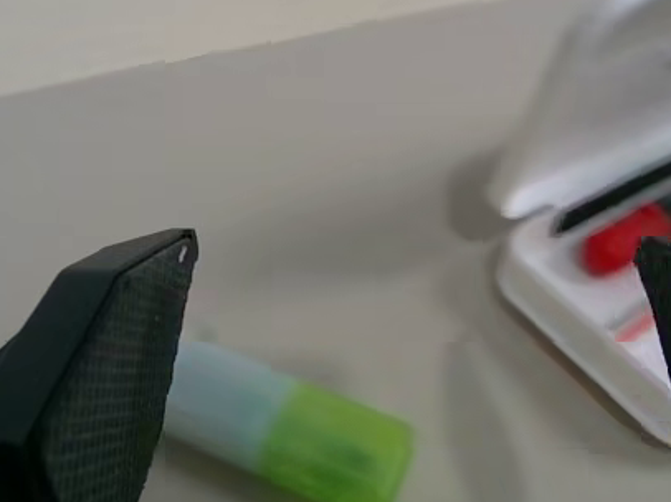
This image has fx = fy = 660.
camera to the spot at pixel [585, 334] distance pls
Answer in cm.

18.5 cm

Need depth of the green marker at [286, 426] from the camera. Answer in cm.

15.3 cm

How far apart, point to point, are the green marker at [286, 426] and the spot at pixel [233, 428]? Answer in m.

0.012 m

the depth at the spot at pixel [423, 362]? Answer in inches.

7.1 in

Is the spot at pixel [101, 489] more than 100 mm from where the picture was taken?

no

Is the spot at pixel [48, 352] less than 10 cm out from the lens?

yes

